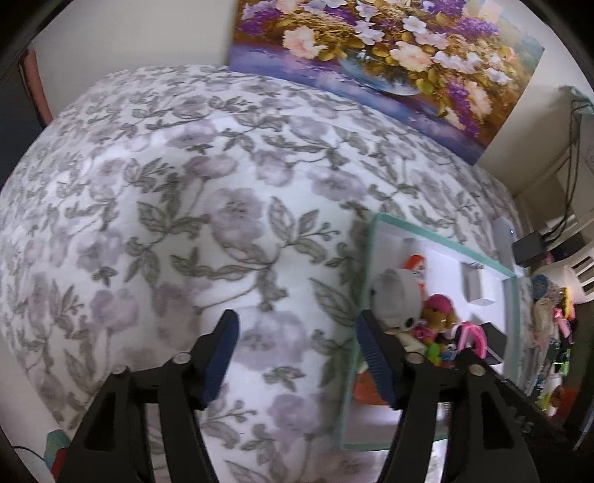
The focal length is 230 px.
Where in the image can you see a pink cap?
(440, 302)

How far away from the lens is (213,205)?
227 mm

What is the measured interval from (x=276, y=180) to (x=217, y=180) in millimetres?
68

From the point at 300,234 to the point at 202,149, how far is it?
0.572 feet

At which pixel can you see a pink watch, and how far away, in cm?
(473, 334), 19.5 cm

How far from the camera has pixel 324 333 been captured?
0.197 meters

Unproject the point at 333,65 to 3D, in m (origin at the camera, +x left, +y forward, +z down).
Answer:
(-0.070, 0.315, -0.358)

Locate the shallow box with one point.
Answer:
(375,237)

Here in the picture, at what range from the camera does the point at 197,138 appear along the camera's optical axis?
0.863 feet

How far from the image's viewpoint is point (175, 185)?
0.752 feet

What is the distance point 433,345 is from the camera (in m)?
0.156

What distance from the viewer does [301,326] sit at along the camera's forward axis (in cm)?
19.6

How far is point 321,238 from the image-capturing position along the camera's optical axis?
0.765 ft

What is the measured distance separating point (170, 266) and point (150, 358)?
9.0 cm

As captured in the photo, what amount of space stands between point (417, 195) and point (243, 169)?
240mm

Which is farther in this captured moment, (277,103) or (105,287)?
(277,103)

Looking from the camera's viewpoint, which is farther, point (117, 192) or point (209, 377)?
point (117, 192)

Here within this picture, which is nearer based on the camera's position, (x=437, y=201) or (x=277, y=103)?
(x=437, y=201)

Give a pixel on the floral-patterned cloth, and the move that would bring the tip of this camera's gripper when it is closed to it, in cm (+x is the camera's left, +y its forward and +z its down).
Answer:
[185,222], offset (11.4, 8.4, -6.8)

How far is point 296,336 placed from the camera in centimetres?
19.2

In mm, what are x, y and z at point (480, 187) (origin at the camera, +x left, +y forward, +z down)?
(-391, 348, -143)
